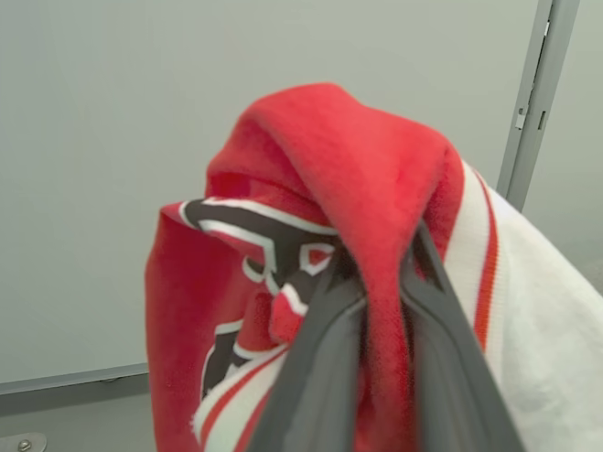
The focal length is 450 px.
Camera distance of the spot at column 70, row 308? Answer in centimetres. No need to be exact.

about 67 cm

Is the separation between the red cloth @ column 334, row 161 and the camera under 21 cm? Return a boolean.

true

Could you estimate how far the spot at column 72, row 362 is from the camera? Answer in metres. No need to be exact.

about 0.71 m

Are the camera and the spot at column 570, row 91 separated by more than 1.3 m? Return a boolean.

false

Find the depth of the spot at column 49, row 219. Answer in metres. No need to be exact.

about 0.61 m

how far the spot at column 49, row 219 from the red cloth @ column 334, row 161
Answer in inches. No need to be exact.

about 24 in

